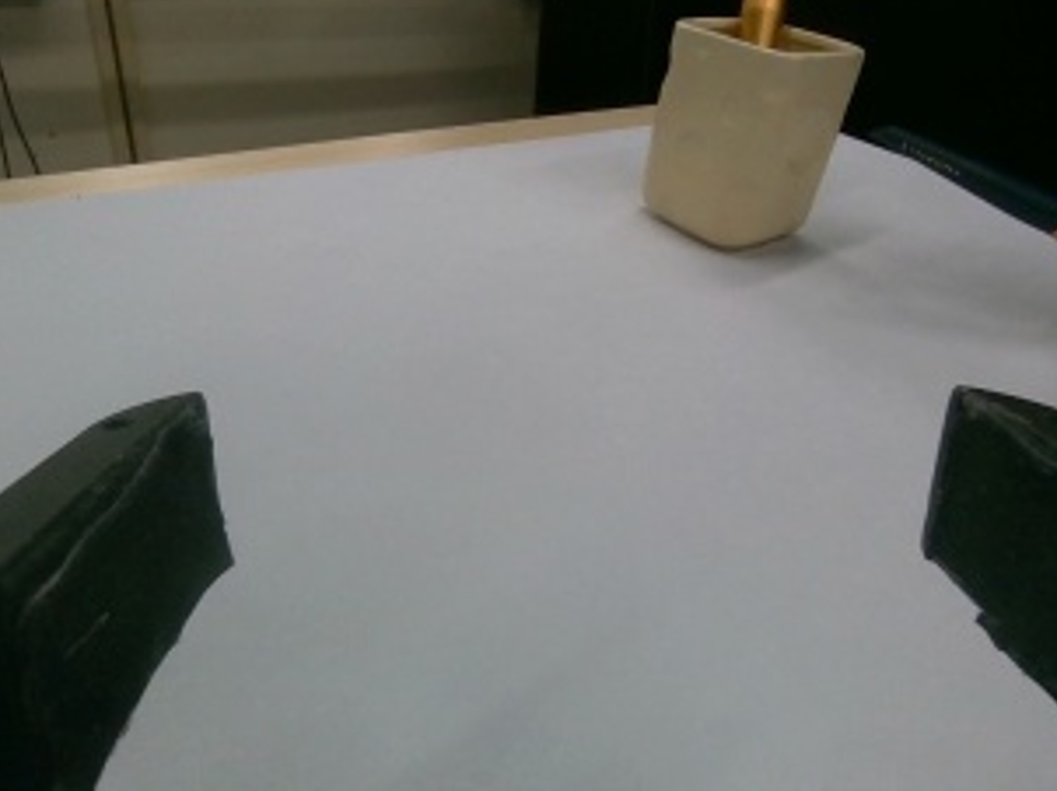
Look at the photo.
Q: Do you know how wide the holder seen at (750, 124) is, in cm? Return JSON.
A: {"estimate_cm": 9.5}
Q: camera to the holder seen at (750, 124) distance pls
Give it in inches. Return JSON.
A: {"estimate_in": 15.3}
